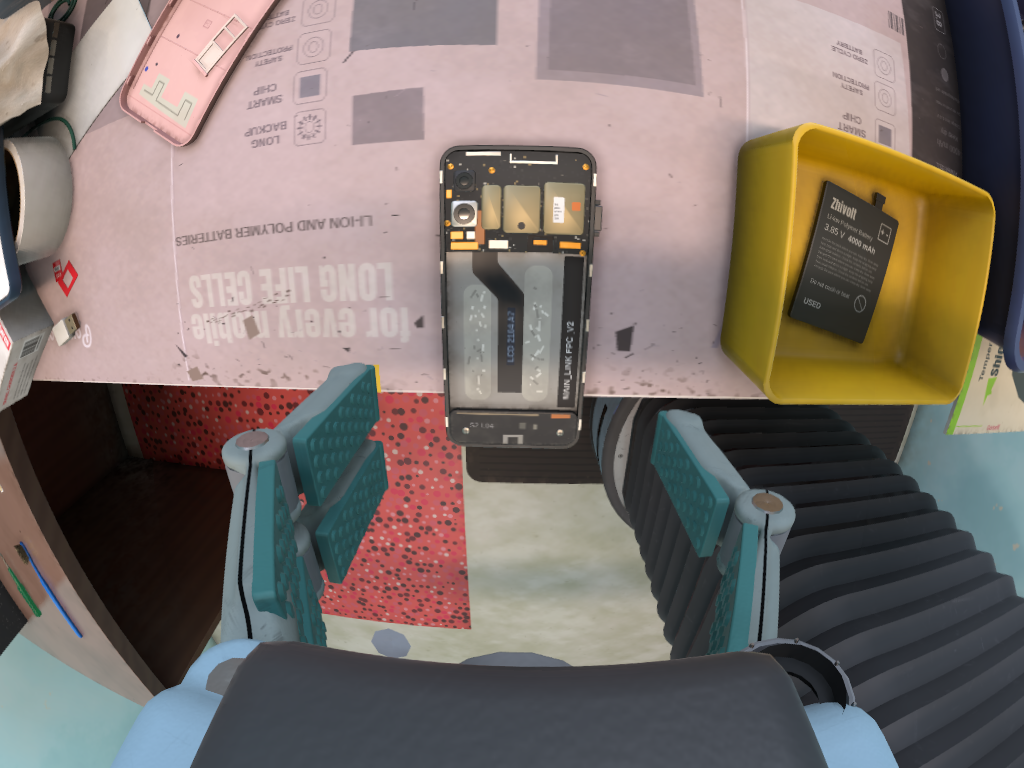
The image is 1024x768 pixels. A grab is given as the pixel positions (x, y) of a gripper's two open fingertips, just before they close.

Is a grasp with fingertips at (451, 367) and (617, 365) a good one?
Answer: No

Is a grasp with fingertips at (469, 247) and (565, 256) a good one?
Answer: No

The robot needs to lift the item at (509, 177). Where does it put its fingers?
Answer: [[424, 303], [607, 306]]

